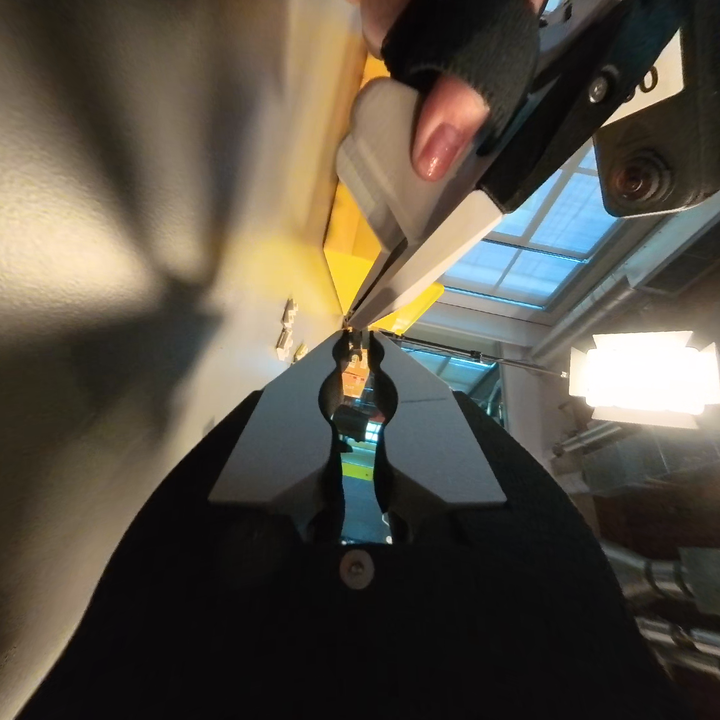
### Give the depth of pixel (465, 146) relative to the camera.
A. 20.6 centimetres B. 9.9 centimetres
B. 9.9 centimetres

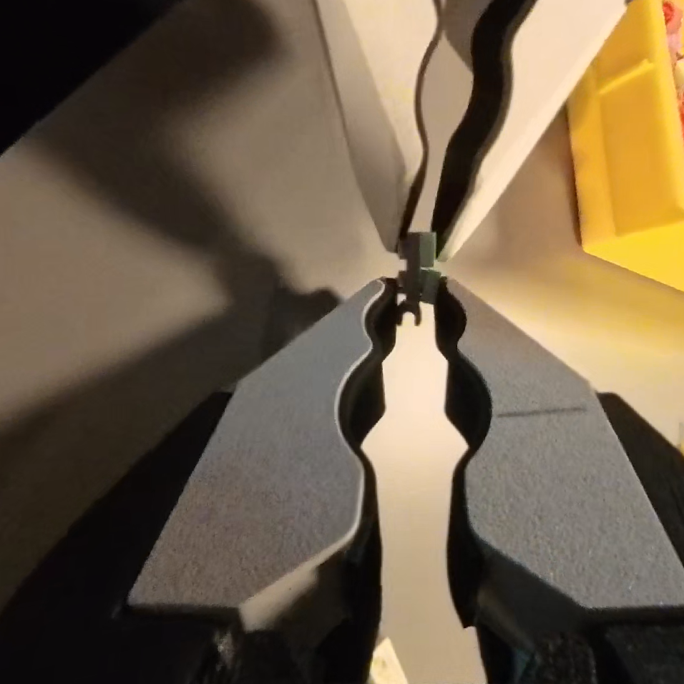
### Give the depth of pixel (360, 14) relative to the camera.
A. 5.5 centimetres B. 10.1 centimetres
B. 10.1 centimetres

